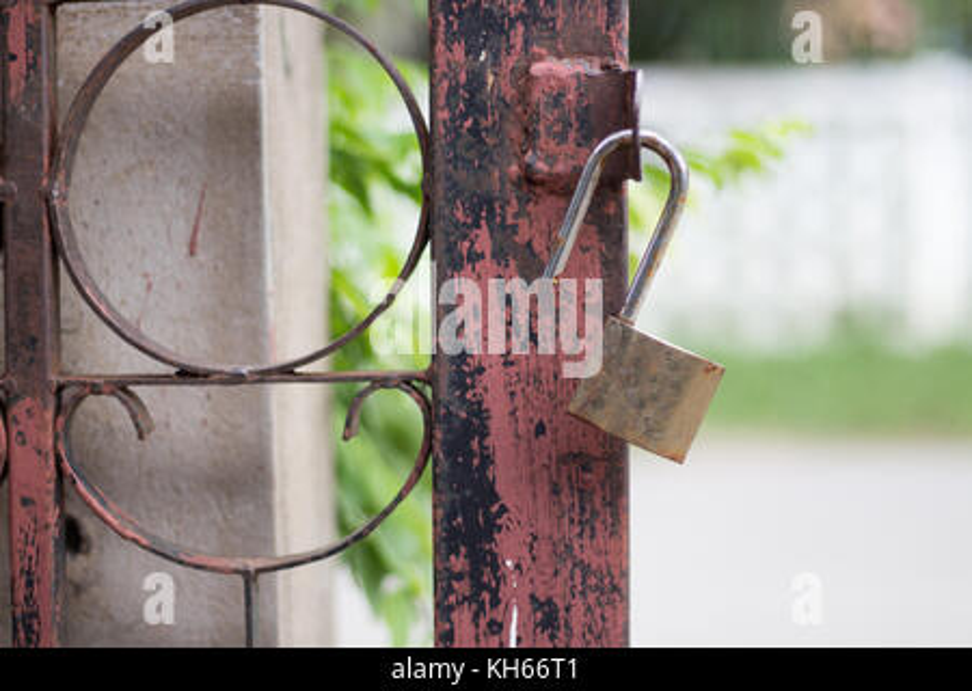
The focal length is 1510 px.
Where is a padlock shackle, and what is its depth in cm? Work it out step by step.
Location: (659, 229)
Edge pixels: (621, 318), (653, 132)
Size in the image = √((653 − 621)² + (318 − 132)²) = 189 px
Physical size ≈ 5.3 cm
Depth = focal length × physical size ÷ size in the image = 1510 × 5.3 ÷ 189 = 42.3 cm
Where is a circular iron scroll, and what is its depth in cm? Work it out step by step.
Location: (204, 558)
Edge pixels: (61, 471), (415, 484)
Size in the image = √((415 − 61)² + (484 − 471)²) = 354 px
Physical size ≈ 10.8 cm
Depth = focal length × physical size ÷ size in the image = 1510 × 10.8 ÷ 354 = 46.1 cm
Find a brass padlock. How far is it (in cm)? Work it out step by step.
Location: (636, 359)
Edge pixels: (618, 134), (653, 450)
Size in the image = √((653 − 618)² + (450 − 134)²) = 318 px
Physical size ≈ 8.7 cm
Depth = focal length × physical size ÷ size in the image = 1510 × 8.7 ÷ 318 = 41.3 cm
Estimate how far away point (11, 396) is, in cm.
45.8
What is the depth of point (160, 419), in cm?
51.0
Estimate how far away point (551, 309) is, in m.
0.448
